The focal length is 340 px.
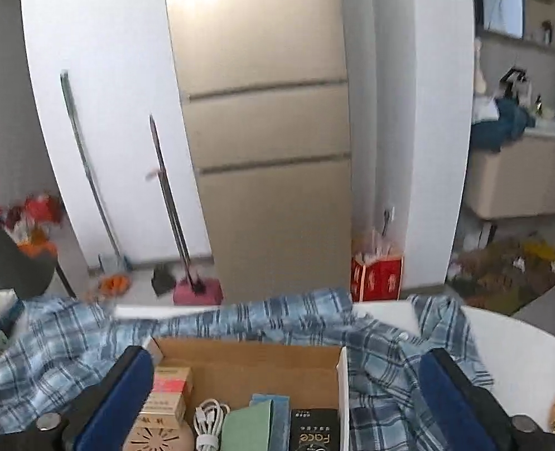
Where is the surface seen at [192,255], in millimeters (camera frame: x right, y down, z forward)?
(-472, 163, 1864)

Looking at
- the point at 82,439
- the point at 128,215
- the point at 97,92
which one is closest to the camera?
the point at 82,439

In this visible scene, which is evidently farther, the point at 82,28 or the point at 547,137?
the point at 82,28

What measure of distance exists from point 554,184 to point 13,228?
12.129 feet

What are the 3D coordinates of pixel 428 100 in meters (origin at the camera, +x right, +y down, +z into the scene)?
(0.530, -0.453, 1.079)

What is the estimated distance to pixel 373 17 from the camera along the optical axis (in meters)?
1.31

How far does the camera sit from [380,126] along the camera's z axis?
4.920 feet

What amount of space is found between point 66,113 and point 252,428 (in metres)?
1.75

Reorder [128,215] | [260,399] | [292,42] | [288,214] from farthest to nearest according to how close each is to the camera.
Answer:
[128,215] → [288,214] → [292,42] → [260,399]

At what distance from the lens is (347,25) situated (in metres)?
1.35

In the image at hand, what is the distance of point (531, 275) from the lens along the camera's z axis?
4.974ft

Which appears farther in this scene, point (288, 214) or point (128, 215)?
point (128, 215)

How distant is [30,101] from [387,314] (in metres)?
3.65

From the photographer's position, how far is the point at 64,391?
1.101 ft

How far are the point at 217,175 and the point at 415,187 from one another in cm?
74.0

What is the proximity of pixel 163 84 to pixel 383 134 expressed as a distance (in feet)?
3.39

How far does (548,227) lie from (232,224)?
6.503 ft

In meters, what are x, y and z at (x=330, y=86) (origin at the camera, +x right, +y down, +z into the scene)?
(0.161, -0.431, 0.991)

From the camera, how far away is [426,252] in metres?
1.40

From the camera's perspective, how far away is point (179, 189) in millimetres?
1675

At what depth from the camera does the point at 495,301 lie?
1400 millimetres

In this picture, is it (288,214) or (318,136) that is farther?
(288,214)

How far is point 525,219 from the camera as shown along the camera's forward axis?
178.3 cm
